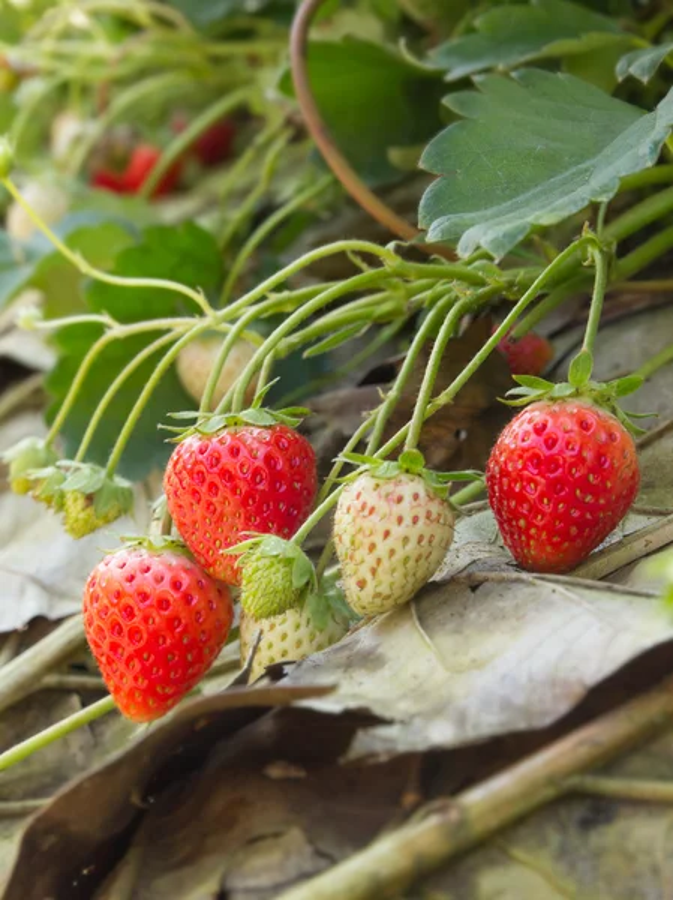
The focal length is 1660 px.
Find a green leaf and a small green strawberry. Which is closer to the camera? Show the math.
Green leaf: pixel (128, 308), depth ≈ 49.1 cm
Small green strawberry: pixel (391, 534), depth ≈ 33.7 cm
Comparison: 33.7 < 49.1
Answer: small green strawberry
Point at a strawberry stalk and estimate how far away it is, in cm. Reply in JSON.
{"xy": [438, 360], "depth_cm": 36.2}
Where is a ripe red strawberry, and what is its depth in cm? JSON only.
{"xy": [153, 627], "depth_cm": 35.6}
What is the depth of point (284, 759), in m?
0.324
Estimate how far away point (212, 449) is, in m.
0.361
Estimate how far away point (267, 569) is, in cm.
34.3
